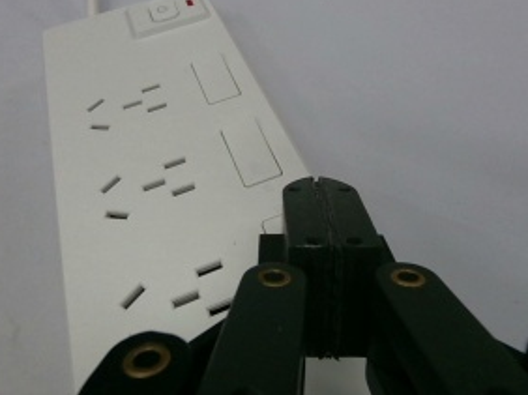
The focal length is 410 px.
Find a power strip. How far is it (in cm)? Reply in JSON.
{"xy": [176, 160], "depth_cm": 14.5}
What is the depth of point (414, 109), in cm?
18.5
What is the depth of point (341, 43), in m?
0.216
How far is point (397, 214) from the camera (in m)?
0.155
